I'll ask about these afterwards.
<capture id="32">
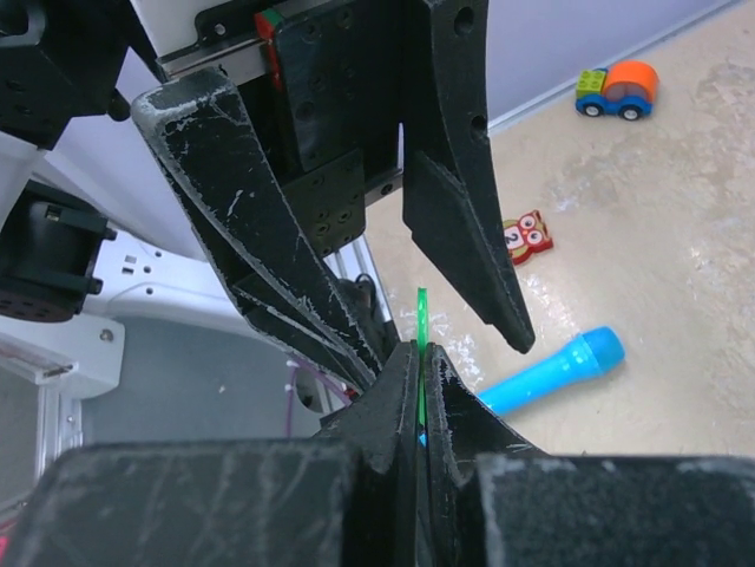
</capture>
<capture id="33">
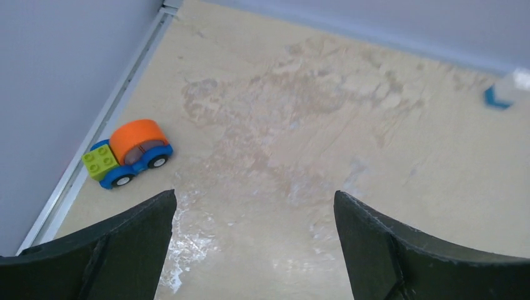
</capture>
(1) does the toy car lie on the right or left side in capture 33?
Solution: Left
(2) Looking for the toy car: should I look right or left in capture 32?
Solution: Right
